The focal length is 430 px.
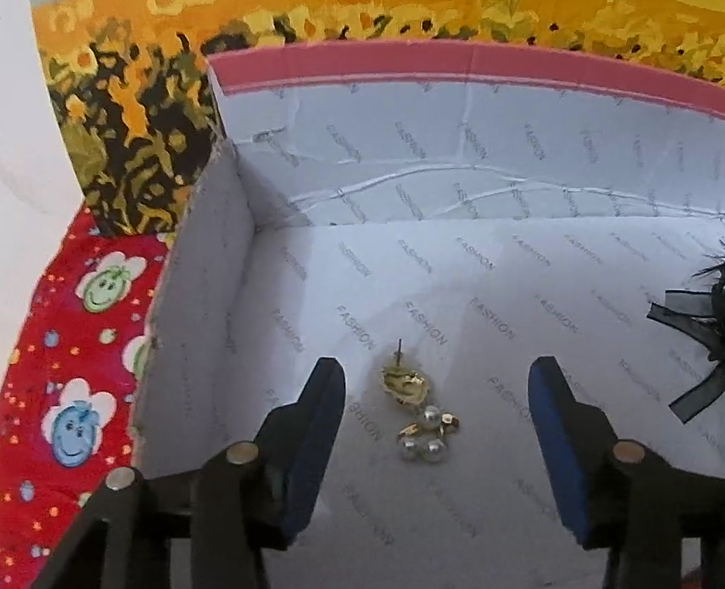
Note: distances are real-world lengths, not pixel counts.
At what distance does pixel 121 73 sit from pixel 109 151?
4.1cm

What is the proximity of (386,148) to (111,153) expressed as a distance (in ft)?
0.44

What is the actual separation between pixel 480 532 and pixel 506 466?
0.02 meters

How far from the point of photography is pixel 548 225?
19.3 centimetres

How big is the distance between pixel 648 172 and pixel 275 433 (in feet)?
0.64

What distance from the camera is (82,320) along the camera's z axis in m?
0.18

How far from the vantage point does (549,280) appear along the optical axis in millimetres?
173

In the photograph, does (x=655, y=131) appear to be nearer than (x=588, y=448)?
No

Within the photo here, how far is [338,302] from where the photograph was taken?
17.3cm

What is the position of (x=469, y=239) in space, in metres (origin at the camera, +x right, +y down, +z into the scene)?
(0.048, -0.025, 0.189)

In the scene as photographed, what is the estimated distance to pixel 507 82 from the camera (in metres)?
0.14

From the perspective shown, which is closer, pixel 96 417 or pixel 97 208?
pixel 96 417

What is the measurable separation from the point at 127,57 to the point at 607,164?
219 millimetres

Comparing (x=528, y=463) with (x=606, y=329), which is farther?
(x=606, y=329)

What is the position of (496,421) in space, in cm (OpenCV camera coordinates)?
(4.5, 4.4, 13.8)

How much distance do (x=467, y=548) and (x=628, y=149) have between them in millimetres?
175

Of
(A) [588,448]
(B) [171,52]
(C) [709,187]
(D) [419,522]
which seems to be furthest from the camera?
(C) [709,187]

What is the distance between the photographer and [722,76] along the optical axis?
135 mm

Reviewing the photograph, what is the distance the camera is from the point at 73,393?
0.504 feet

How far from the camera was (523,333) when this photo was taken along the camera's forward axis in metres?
0.16

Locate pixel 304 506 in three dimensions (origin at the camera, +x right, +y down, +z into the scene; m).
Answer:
(-0.013, 0.043, 0.081)

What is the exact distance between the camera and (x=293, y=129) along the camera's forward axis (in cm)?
15.5

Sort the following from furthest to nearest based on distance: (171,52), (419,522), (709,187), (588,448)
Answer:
(709,187), (171,52), (419,522), (588,448)
